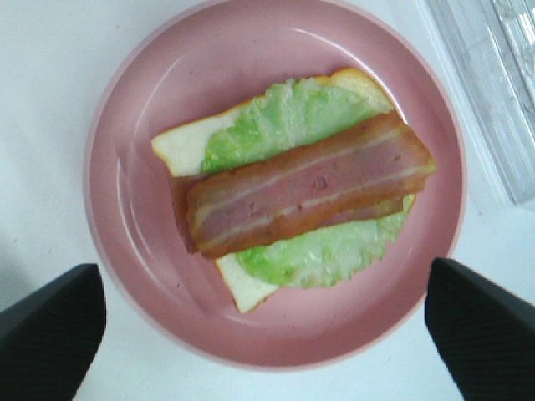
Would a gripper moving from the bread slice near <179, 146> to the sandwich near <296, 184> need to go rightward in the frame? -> yes
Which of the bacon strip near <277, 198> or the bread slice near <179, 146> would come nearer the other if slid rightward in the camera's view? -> the bread slice
